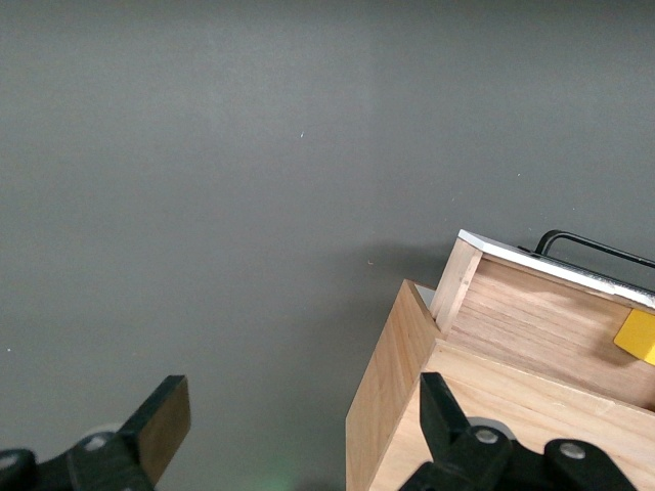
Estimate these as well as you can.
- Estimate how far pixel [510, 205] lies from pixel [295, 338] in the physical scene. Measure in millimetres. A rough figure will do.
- 365 mm
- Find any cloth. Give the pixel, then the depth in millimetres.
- No cloth in view
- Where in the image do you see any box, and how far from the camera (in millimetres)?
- [389, 410], 446 mm
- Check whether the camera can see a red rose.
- No
